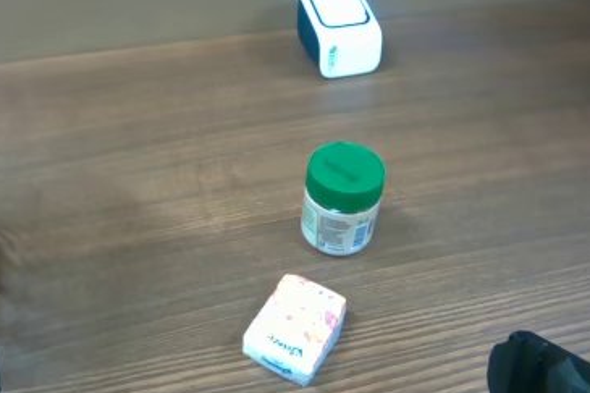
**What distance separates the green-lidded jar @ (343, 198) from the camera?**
approximately 43.1 centimetres

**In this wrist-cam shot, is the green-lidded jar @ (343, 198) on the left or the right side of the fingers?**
right

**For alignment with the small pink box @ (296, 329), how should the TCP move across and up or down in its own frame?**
right by 3.3 centimetres, down by 20.9 centimetres

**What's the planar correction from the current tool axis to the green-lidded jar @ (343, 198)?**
right by 7.4 centimetres, down by 13.6 centimetres

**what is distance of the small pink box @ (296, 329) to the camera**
approximately 39.8 centimetres

